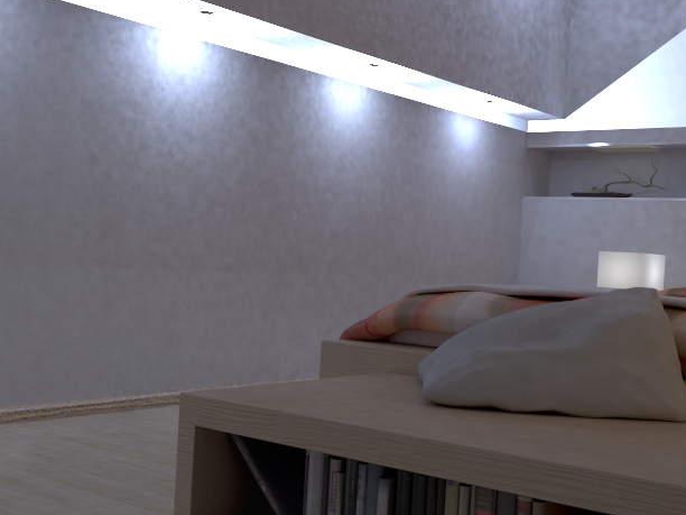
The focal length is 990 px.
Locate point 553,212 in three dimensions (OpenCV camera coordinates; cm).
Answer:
(114, -24, 538)

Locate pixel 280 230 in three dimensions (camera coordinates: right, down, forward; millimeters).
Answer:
(-247, -106, 3970)

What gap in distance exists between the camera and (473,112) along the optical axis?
5049 mm

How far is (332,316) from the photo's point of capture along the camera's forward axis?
4246 mm

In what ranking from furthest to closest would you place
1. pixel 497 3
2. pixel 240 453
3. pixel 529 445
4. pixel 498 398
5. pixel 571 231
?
pixel 571 231 → pixel 497 3 → pixel 240 453 → pixel 498 398 → pixel 529 445

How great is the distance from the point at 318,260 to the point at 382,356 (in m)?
1.87

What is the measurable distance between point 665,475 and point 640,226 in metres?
3.97

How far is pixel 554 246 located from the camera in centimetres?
537

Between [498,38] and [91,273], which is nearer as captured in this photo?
[91,273]

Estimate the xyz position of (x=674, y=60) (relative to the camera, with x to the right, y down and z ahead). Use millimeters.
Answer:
(1672, -995, 4989)

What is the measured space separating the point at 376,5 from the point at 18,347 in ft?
6.41

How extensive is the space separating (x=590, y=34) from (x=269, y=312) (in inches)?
99.3

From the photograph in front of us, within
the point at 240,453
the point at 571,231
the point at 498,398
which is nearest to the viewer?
the point at 498,398

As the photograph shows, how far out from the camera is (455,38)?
14.7 feet

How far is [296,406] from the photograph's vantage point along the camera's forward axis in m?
1.70

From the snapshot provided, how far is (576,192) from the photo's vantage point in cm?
538

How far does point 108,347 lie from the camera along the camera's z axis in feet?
10.9

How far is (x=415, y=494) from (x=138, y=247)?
2.07 metres

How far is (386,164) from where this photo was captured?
4.50m

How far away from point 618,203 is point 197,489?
383 cm

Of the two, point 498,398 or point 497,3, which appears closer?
point 498,398

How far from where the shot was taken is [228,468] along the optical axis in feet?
6.03

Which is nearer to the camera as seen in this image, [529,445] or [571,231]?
[529,445]
